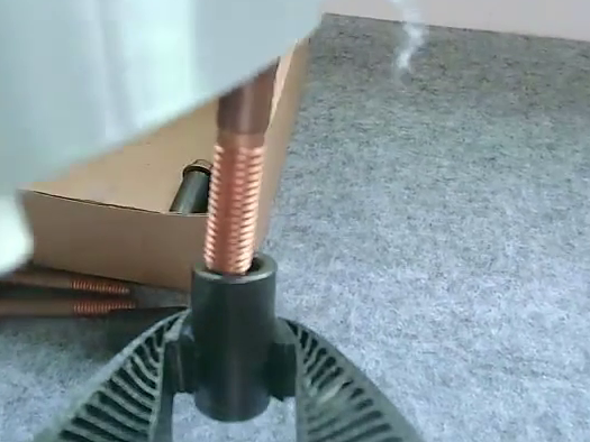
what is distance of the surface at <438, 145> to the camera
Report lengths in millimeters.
Estimated at 318 mm.
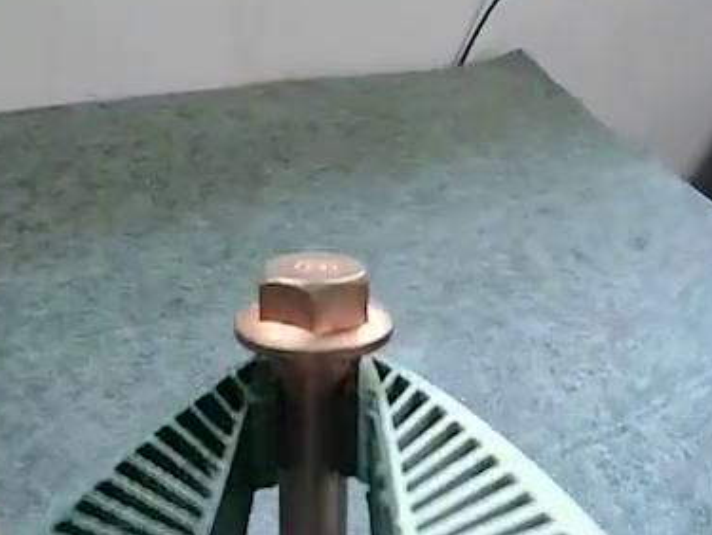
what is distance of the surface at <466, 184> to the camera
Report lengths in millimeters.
Estimated at 530 mm.
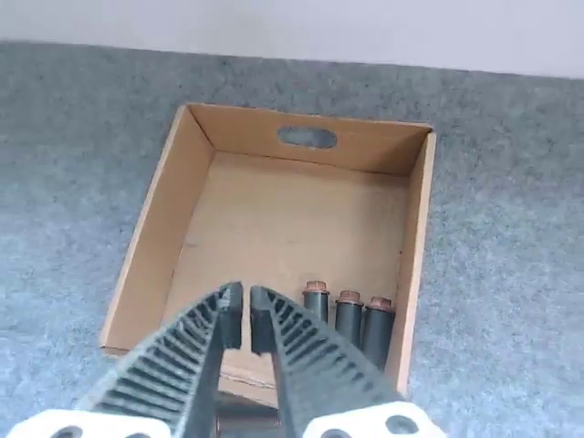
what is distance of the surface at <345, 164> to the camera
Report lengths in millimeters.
Estimated at 345 mm.
